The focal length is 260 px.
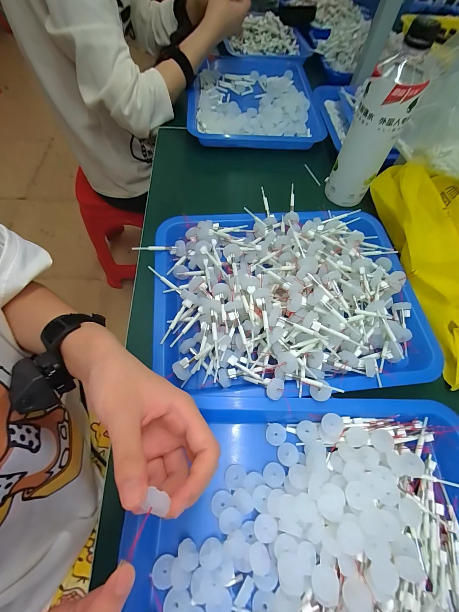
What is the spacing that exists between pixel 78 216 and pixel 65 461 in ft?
4.339

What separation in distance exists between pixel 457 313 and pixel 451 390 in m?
0.096

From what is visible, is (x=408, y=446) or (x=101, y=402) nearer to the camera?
(x=101, y=402)

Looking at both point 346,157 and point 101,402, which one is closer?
point 101,402

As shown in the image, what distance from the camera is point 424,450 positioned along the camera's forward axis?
26.0 centimetres

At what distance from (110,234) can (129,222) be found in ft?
1.673

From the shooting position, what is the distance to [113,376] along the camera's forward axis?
20.1 centimetres

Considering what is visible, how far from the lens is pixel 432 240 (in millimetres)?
336

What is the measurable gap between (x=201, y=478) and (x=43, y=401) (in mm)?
166

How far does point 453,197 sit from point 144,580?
53.9 cm

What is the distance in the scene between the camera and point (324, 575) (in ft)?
0.671

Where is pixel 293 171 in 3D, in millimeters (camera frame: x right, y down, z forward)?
(120, -247, 491)

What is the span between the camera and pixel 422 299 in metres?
0.338

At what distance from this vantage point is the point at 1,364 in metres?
0.259

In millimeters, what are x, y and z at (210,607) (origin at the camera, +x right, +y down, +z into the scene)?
(-14, 241, 206)

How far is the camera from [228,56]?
0.643 meters

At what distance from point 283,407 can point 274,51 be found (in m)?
0.919

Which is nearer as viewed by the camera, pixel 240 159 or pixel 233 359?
pixel 233 359

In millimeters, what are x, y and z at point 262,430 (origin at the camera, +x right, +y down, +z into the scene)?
(36, 133, 276)

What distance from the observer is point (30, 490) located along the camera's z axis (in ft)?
0.949

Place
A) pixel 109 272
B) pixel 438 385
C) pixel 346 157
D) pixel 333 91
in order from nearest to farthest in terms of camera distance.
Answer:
pixel 438 385 < pixel 346 157 < pixel 333 91 < pixel 109 272

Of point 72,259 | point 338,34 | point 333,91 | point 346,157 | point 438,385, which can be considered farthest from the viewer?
point 72,259

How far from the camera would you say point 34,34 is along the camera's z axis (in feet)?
1.629
